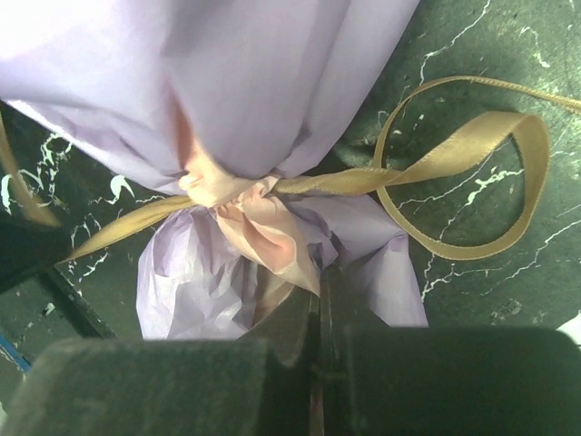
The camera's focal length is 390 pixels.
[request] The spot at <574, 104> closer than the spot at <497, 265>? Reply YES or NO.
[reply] YES
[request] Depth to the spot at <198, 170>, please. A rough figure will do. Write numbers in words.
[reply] ten centimetres
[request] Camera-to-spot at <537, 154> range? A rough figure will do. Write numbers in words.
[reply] eleven centimetres
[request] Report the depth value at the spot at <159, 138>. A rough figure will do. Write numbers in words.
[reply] nine centimetres
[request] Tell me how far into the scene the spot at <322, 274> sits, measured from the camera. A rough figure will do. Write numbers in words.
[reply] twelve centimetres
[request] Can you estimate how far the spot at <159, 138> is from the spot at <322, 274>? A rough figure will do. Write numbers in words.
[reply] six centimetres
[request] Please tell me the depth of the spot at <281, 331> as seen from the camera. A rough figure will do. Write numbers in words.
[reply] eight centimetres
